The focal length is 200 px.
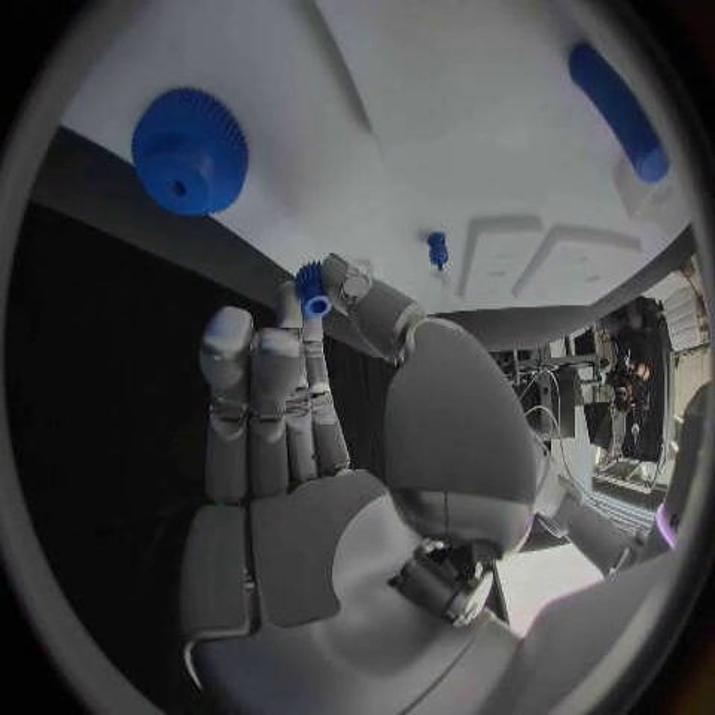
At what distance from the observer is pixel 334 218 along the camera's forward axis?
122 millimetres

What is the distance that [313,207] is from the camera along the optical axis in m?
0.113

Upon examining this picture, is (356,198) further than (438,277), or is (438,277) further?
(438,277)

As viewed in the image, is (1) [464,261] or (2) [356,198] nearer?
(2) [356,198]

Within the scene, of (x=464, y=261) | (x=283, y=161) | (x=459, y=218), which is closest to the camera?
(x=283, y=161)

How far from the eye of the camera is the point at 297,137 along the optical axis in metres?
0.070

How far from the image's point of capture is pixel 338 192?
10.2 cm

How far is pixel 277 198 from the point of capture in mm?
103

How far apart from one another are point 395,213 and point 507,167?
7.1 cm

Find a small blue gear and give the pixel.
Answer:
(312, 288)

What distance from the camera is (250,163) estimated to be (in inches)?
3.07

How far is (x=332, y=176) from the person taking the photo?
9.2 cm

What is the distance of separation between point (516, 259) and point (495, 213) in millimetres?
53

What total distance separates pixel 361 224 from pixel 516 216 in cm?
10.7

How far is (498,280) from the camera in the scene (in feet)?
0.538

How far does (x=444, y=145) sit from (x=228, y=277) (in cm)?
22.3

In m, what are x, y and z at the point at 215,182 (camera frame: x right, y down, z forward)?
(-0.060, -0.062, 0.064)

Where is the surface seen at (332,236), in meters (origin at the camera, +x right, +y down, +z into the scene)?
(-0.014, -0.072, 0.139)
